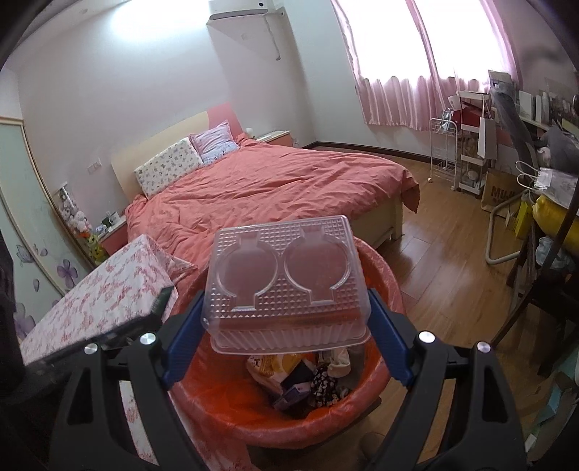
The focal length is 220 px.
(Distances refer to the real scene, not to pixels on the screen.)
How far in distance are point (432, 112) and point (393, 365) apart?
7.115 feet

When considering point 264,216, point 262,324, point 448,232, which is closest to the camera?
point 262,324

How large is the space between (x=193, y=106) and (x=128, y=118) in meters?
0.75

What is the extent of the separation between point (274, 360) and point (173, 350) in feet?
1.04

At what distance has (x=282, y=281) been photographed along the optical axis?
0.10m

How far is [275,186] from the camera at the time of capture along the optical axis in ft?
3.67

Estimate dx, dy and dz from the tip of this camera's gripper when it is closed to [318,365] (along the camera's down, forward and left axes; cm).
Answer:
(19.3, 21.9, -5.4)

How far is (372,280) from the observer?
237mm

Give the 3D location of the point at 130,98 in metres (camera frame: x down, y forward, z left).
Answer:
(-1.454, 1.550, 1.652)

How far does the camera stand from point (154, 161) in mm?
1818

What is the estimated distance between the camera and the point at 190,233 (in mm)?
962

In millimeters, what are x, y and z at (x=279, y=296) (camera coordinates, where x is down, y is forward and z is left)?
(27, 99, 4)

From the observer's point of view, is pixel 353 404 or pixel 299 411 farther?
pixel 299 411

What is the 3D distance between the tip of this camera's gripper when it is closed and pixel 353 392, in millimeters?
96

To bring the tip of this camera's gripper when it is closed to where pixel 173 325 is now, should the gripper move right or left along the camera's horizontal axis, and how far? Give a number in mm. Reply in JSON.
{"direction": "left", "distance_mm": 48}

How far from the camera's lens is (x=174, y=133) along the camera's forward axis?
76.09 inches

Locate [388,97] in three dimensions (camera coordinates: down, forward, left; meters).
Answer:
(-1.401, 1.747, -1.010)

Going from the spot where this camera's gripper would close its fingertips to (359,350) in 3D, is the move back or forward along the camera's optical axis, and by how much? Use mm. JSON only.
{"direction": "forward", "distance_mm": 174}

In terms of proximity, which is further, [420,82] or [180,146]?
[180,146]

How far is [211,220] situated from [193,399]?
0.93 meters

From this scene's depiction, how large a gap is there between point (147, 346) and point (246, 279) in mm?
57

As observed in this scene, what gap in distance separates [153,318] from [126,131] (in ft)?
8.20

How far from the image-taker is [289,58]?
7.640ft

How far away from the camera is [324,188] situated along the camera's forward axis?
2.956ft

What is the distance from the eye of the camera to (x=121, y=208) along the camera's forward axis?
1.92 meters

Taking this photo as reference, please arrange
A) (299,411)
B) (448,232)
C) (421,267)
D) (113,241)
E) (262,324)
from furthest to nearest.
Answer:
(113,241) → (448,232) → (421,267) → (299,411) → (262,324)

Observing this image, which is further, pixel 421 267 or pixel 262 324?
pixel 421 267
